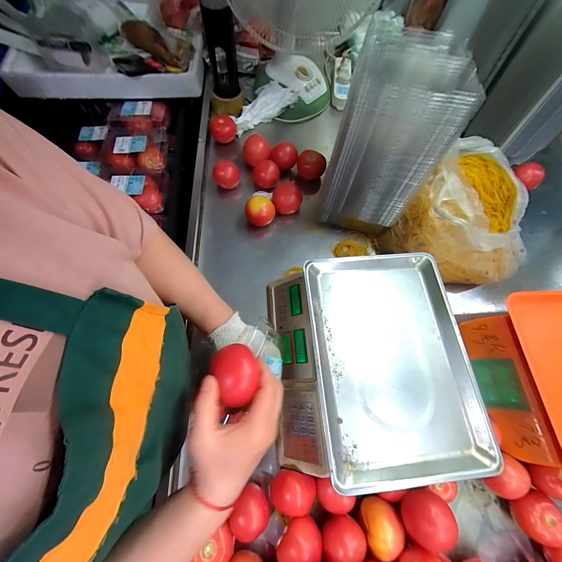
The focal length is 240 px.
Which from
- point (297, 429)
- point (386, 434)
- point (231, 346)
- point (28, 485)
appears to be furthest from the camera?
point (297, 429)

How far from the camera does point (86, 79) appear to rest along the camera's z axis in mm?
594

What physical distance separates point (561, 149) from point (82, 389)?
118.8 centimetres

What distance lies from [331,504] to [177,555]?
0.795ft

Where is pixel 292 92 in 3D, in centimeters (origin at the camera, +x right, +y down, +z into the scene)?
(3.0, -50.0, 62.8)

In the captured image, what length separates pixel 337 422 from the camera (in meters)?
0.35

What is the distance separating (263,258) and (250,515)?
45.7cm

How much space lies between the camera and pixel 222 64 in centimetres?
61.5

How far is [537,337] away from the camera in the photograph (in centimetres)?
40.5

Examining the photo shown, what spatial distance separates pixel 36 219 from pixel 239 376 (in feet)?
0.70

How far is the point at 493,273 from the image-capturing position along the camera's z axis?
0.49 metres

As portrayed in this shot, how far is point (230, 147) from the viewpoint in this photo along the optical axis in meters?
0.65

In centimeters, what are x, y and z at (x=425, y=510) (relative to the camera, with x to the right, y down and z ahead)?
(20.1, 31.9, 33.0)

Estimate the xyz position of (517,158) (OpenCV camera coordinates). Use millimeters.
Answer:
(619, -320, 619)

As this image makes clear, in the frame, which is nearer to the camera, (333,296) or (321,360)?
(321,360)

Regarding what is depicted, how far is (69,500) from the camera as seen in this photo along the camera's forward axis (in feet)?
0.45

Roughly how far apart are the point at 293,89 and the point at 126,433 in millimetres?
775

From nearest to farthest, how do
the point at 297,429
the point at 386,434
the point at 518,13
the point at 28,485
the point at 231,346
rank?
the point at 28,485
the point at 231,346
the point at 386,434
the point at 297,429
the point at 518,13

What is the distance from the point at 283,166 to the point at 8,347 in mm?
617

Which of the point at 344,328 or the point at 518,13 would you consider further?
the point at 518,13

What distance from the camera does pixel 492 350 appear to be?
1.436 ft

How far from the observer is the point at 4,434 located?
140 millimetres

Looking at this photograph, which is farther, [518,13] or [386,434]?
[518,13]
